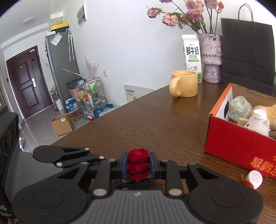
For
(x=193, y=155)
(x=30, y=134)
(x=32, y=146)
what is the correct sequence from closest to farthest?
(x=193, y=155) < (x=32, y=146) < (x=30, y=134)

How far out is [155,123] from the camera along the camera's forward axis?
0.301 metres

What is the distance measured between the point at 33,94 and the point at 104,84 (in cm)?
318.3

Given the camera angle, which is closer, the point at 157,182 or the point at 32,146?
the point at 157,182

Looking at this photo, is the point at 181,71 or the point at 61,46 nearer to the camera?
the point at 181,71

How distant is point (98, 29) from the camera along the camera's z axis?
1167mm

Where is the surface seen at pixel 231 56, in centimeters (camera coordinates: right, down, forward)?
(39.5, -28.5, 37.7)

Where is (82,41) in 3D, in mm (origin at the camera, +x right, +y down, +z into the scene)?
(-880, -1316, 1594)

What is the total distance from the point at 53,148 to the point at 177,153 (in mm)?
194

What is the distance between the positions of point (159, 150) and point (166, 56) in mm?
746

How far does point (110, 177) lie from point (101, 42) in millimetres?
1586

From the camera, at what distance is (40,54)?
244.2cm

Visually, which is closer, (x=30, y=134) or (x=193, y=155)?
(x=193, y=155)

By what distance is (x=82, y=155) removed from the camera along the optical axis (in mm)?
167

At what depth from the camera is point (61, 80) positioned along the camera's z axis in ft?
6.843

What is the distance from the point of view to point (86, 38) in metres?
1.454

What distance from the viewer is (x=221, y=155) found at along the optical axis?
169mm

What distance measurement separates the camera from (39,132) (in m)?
2.007

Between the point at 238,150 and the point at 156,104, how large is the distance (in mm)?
285

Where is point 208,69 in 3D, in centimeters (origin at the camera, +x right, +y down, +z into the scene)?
(32.8, -26.1, 49.7)

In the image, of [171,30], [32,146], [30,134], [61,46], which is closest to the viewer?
[171,30]

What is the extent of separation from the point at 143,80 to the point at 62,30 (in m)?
2.321

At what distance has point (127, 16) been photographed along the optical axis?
0.781m
